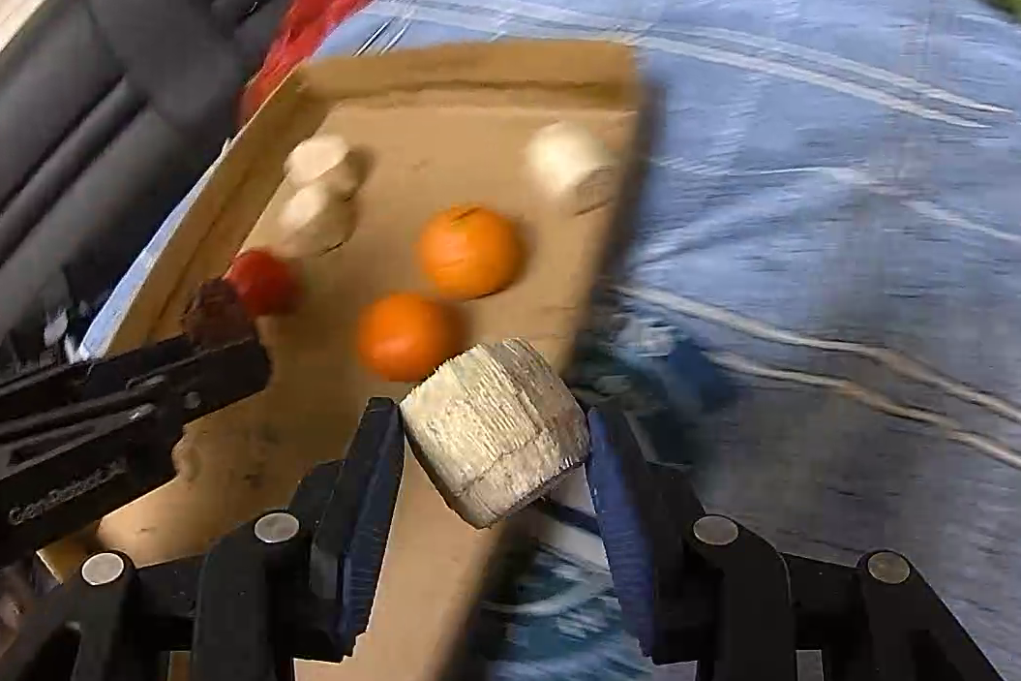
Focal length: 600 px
**Check whether the width of the pale beige chunk is under 50 mm.
[1] Yes
[2] No**
1

**Give an estimate of the distance between the blue checked tablecloth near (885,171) and the pale beige chunk near (494,440).
[1] 90 mm
[2] 192 mm**
2

